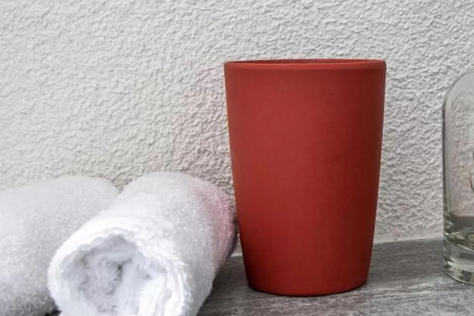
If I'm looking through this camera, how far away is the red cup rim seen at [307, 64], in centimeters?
around 45.9 centimeters

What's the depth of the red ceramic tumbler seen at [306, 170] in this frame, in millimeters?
around 451 millimeters

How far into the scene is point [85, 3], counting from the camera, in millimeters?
around 512 millimeters

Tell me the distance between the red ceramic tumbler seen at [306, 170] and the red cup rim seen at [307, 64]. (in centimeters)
around 5.2 centimeters

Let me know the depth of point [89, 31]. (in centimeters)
around 51.3 centimeters

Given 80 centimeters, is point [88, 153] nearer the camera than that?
yes

